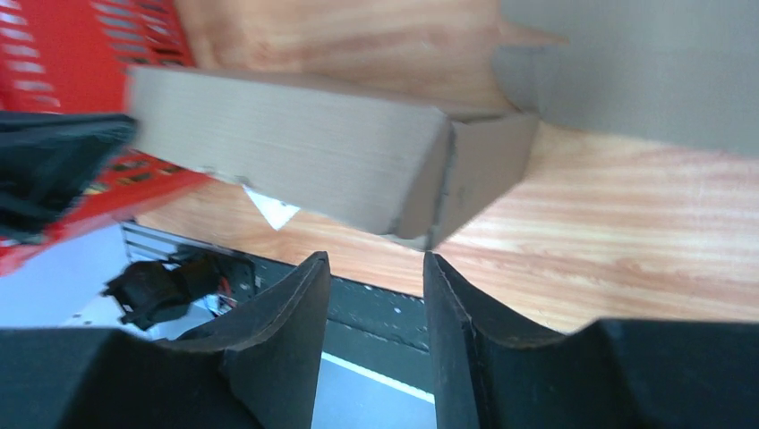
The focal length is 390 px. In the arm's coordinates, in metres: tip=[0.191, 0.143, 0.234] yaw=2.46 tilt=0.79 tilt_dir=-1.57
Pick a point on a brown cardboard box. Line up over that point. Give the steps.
Brown cardboard box: at (391, 161)
Where the gripper would land: (512, 168)
Gap right in the picture ≈ -0.004 m
Gap up in the picture ≈ 0.034 m
Picture right, in the arm's axes = (cos(yaw), sin(yaw)) = (cos(2.46), sin(2.46)) = (-0.777, 0.630)
Picture up, in the arm's axes = (-sin(yaw), cos(yaw)) = (-0.630, -0.777)
Move = gap right · picture right + gap up · picture up = -0.004 · (-0.777, 0.630) + 0.034 · (-0.630, -0.777) = (-0.018, -0.029) m
Target = tip + move = (0.191, 0.143) + (-0.018, -0.029) = (0.173, 0.114) m
Length of the move = √((-0.018)² + (-0.029)²) = 0.034 m
Lined up already (within 0.02 m)? 0.034 ≥ 0.02, so no
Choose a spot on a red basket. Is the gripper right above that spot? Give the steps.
Red basket: at (72, 40)
Where the gripper would land: (512, 168)
Gap right in the picture ≈ -0.419 m
Gap up in the picture ≈ 0.120 m
Picture right, in the arm's axes = (cos(yaw), sin(yaw)) = (cos(2.46), sin(2.46)) = (-0.777, 0.630)
Picture up, in the arm's axes = (-sin(yaw), cos(yaw)) = (-0.630, -0.777)
Move = gap right · picture right + gap up · picture up = -0.419 · (-0.777, 0.630) + 0.120 · (-0.630, -0.777) = (0.250, -0.357) m
Target = tip + move = (0.191, 0.143) + (0.250, -0.357) = (0.441, -0.214) m
Length of the move = √(0.250² + (-0.357)²) = 0.436 m
Lined up (within 0.02 m)? 0.436 ≥ 0.02, so no
